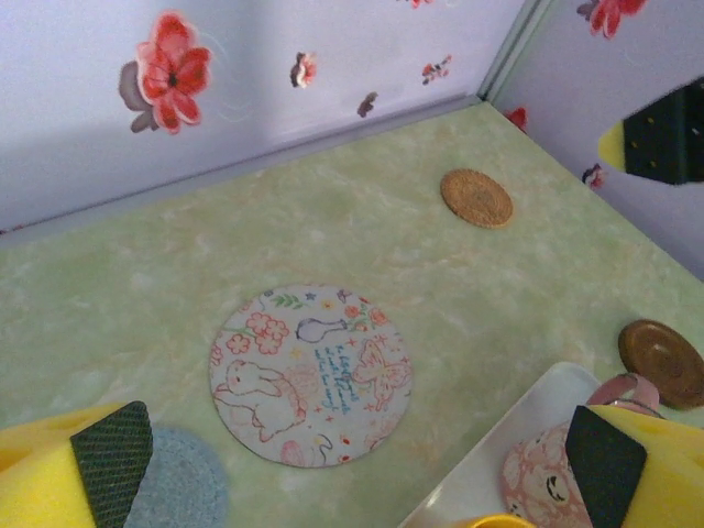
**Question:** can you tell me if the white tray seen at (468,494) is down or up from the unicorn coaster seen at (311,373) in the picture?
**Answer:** Down

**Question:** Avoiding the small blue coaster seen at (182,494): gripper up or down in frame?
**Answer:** Up

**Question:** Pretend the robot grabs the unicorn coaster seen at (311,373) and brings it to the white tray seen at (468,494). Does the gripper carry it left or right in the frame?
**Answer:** Right

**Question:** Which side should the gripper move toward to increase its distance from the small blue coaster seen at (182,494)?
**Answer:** Right

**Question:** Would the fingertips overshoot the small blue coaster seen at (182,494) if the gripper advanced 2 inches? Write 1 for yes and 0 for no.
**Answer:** 0

